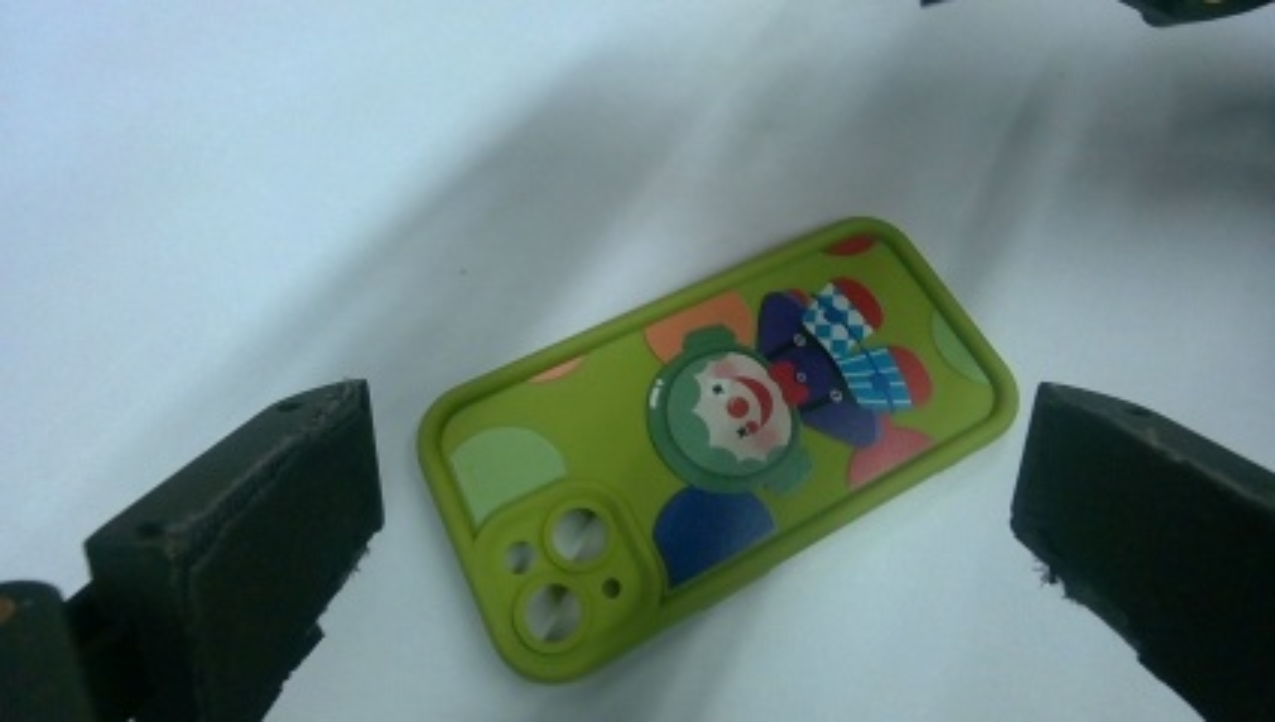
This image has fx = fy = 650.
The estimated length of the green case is 0.147 m.
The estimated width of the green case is 0.073 m.
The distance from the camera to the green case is 0.161 m.
